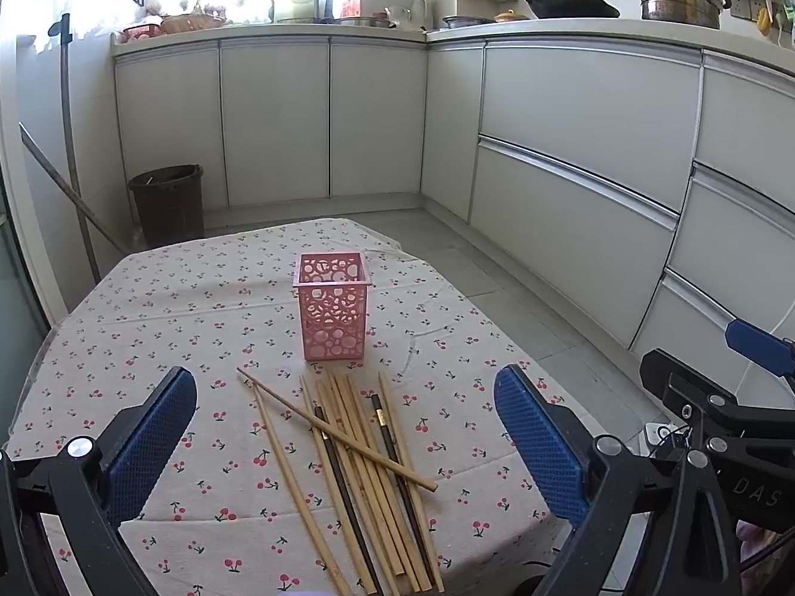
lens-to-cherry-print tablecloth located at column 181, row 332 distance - 0.44 m.
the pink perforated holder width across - 0.07 m.
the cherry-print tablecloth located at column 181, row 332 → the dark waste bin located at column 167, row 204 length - 0.73 m.
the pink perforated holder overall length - 0.13 m.
